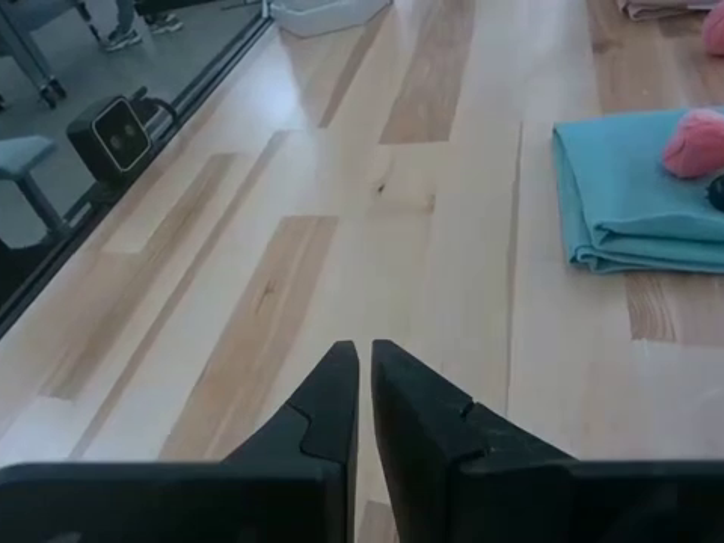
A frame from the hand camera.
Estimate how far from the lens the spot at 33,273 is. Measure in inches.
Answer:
Approx. 11.9 in
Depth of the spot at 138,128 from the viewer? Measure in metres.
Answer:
Approx. 0.359 m
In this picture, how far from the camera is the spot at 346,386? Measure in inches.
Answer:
Approx. 3.2 in
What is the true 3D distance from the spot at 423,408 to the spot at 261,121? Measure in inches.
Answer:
Approx. 14.2 in
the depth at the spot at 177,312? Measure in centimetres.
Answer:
Approx. 25.5 cm
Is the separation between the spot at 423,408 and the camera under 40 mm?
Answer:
No
